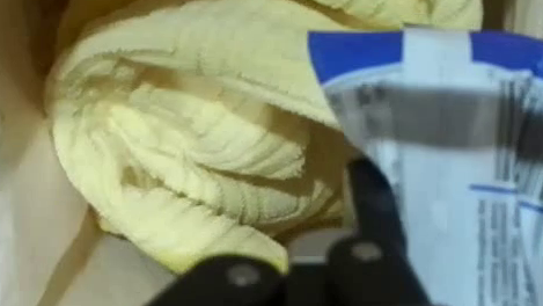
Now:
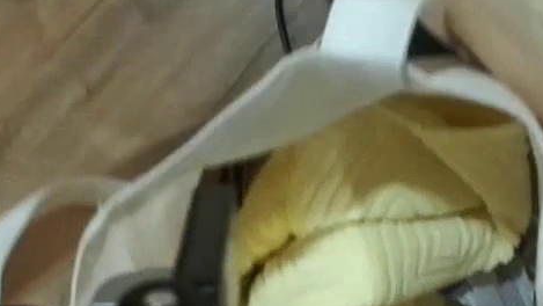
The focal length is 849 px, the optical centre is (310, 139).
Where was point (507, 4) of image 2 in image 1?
out of view
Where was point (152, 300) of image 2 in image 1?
on the gripper
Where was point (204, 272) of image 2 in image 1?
on the gripper
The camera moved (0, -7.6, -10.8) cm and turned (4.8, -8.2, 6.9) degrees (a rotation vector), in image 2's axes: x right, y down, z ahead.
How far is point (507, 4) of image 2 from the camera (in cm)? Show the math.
Same point in image 1: out of view, so can't triangulate
Depth ≈ 32.7 cm
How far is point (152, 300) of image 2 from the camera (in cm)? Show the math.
Same point in image 1: it moves with the camera, so can't triangulate
Depth ≈ 11.6 cm
